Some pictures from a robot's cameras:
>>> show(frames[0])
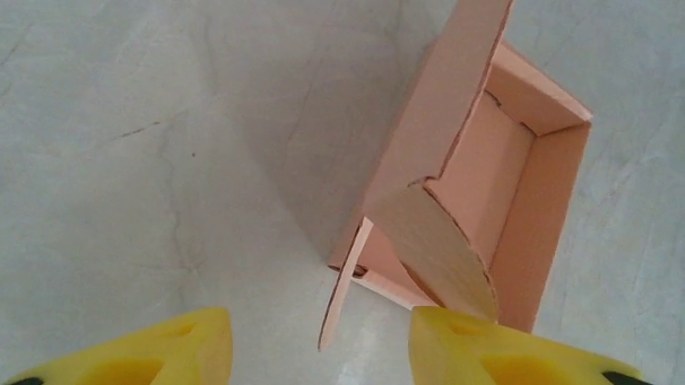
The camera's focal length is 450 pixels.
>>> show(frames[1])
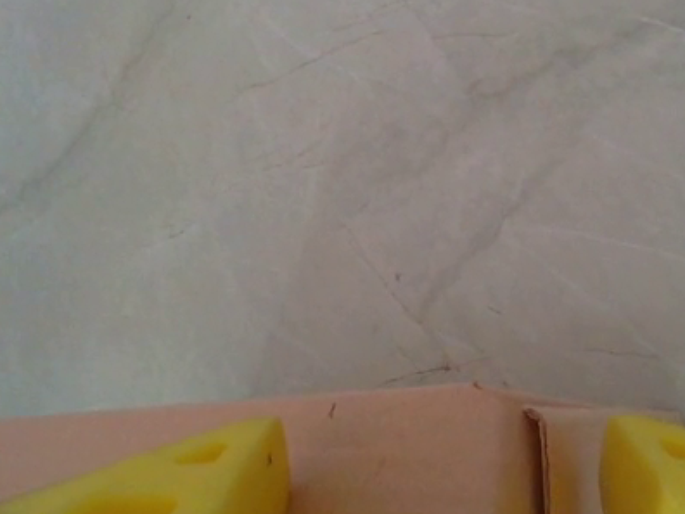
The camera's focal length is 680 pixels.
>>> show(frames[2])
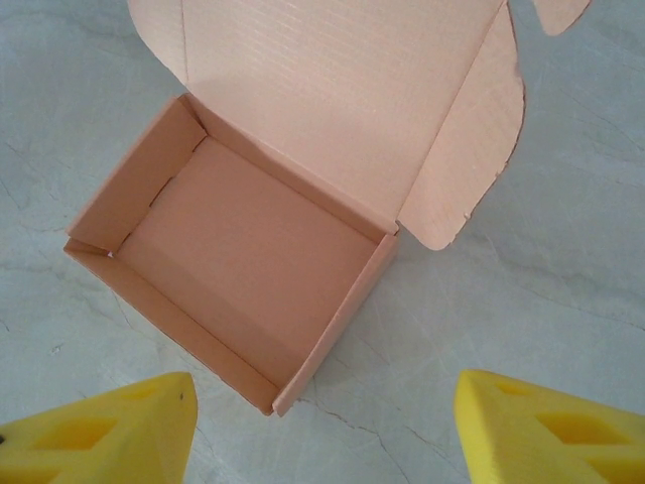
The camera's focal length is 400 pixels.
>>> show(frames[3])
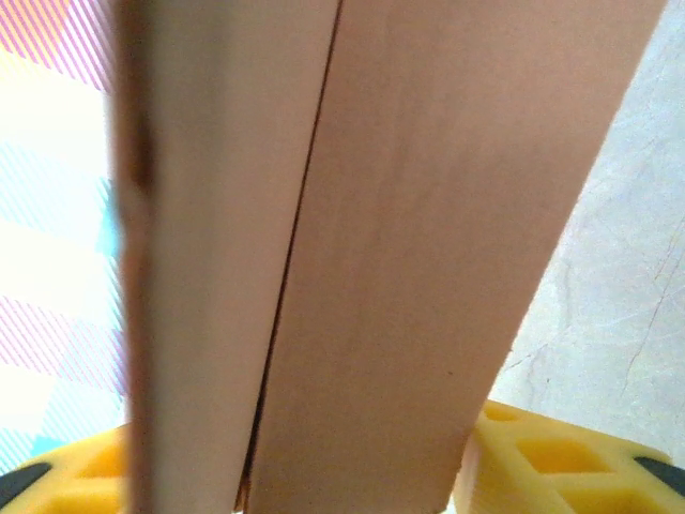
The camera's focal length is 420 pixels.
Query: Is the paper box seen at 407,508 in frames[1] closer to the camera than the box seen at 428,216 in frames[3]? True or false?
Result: False.
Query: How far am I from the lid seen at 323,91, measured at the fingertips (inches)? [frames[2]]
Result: 4.8 inches.
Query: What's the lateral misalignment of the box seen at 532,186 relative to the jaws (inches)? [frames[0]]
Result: Right: 5.4 inches.
